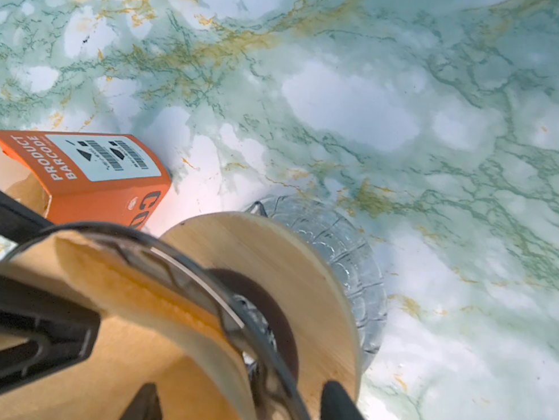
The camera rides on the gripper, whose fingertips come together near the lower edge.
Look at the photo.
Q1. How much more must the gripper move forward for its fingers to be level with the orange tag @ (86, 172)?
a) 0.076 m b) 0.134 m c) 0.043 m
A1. b) 0.134 m

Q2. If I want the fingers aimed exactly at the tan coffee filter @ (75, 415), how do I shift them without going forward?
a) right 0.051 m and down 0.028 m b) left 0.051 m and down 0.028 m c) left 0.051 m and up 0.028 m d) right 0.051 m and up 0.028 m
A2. b) left 0.051 m and down 0.028 m

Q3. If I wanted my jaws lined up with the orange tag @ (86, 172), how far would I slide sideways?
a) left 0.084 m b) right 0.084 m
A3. a) left 0.084 m

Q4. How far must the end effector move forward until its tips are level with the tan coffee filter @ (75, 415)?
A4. 0.016 m

